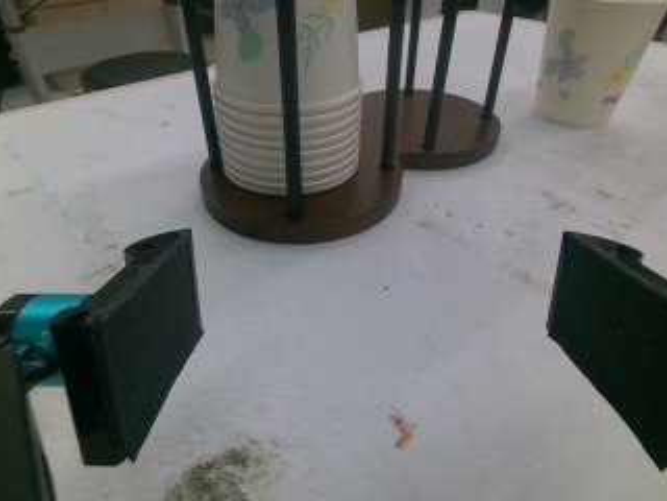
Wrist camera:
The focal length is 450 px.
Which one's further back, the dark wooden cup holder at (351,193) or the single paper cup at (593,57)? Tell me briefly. Probably the single paper cup.
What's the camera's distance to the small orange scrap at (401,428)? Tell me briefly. 5.3 in or so.
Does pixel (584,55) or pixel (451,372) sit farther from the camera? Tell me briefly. My answer is pixel (584,55).
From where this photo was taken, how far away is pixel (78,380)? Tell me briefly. Its depth is about 2.6 in.
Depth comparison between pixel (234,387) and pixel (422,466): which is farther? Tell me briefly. Pixel (234,387) lies farther out.
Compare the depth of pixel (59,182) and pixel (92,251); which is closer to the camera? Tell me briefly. Pixel (92,251), by the look of it.
